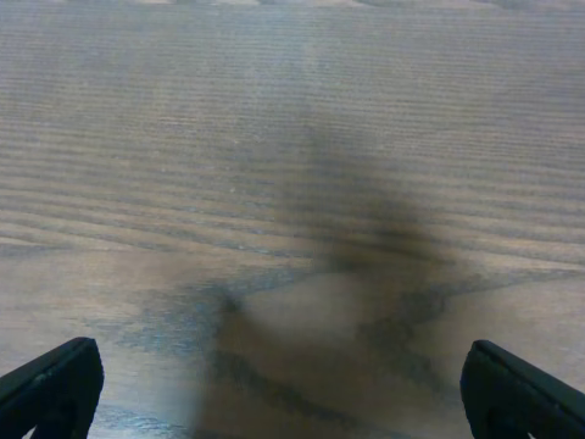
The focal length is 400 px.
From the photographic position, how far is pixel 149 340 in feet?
0.559

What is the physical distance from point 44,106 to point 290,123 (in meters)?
0.146

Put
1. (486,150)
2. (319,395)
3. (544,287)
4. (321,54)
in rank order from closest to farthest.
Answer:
1. (319,395)
2. (544,287)
3. (486,150)
4. (321,54)

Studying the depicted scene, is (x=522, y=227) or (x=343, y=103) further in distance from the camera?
(x=343, y=103)

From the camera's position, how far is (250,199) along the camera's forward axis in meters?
0.200

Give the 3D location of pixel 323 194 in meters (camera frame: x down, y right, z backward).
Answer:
(-0.013, 0.015, -0.202)

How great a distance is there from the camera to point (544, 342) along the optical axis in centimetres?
17.3

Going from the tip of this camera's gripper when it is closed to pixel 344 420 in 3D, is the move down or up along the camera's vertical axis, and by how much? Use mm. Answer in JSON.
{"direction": "down", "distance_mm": 46}

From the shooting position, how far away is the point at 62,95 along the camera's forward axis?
0.752 ft

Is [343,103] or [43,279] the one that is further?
[343,103]

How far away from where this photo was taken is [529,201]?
202 millimetres

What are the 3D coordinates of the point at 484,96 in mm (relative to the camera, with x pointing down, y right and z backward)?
(-70, 110, -231)

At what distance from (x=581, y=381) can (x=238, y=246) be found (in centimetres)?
15.7

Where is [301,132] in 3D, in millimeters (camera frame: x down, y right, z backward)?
(-48, 5, -219)

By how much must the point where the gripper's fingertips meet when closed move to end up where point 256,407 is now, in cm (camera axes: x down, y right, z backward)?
(4.3, -1.0, -6.5)

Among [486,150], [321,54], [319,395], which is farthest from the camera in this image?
[321,54]

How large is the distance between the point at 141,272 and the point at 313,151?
107 millimetres

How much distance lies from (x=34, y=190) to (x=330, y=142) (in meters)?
0.159

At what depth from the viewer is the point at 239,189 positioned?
0.203 metres

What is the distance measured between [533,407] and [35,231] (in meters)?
0.211

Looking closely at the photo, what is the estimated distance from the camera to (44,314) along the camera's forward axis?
17.5 centimetres

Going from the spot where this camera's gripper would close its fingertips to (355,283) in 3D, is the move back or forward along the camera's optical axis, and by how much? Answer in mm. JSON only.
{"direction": "forward", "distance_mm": 88}

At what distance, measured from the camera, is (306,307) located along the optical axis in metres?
0.178

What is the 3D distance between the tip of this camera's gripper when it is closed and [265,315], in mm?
82

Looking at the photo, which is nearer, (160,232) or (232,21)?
(160,232)

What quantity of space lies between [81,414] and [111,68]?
0.215 m

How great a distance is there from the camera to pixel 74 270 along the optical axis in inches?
7.22
